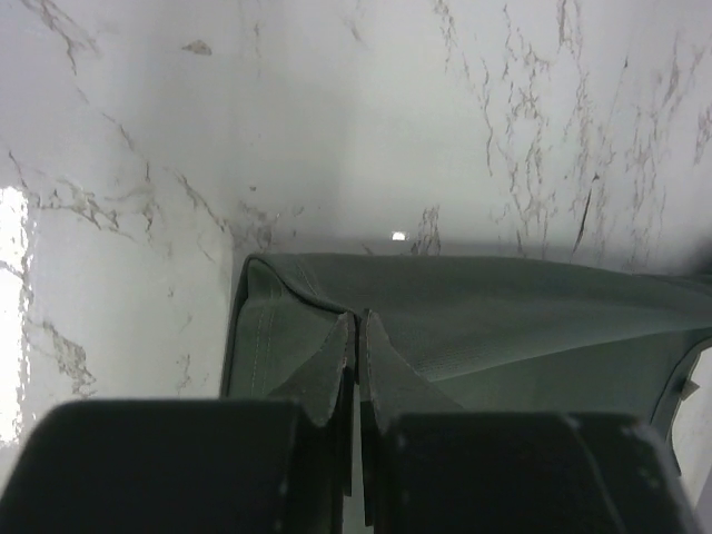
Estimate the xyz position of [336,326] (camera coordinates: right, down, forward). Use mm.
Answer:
(-8, 17, 128)

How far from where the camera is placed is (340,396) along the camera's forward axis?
83mm

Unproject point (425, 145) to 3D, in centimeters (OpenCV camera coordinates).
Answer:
(3.6, -7.1, 25.0)

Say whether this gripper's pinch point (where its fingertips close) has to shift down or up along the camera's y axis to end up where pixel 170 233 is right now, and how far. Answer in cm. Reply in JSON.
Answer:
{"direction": "up", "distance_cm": 3.4}

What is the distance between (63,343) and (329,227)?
132 millimetres

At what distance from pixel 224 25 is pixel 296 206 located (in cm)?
8.5

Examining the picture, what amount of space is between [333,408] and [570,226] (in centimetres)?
31.6

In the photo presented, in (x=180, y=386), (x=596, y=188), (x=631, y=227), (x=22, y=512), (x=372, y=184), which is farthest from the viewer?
(x=631, y=227)

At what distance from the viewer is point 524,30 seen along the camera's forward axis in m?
0.264

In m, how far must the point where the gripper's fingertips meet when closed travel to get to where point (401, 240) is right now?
0.118

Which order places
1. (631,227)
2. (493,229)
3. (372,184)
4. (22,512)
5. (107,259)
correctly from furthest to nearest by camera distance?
(631,227) → (493,229) → (372,184) → (107,259) → (22,512)

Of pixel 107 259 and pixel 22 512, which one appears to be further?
pixel 107 259

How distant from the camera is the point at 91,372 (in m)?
0.192

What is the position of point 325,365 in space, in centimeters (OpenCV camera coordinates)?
(-0.8, 2.2, 9.8)

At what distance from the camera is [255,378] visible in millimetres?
220

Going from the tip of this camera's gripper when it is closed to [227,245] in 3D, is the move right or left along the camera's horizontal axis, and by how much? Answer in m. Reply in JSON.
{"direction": "left", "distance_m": 0.063}

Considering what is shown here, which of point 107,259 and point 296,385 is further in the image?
point 107,259

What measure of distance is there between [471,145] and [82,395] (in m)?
0.244

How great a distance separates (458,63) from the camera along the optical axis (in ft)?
0.809

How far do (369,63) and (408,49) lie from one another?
25mm

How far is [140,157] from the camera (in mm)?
180

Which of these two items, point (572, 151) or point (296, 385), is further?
point (572, 151)

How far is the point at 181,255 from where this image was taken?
199 mm

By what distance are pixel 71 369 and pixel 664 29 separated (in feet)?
1.469

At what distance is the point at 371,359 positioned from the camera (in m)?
0.101

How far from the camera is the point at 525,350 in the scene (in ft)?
0.733

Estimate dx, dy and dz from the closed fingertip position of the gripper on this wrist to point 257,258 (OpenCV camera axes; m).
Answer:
(-0.049, -0.024, 0.064)
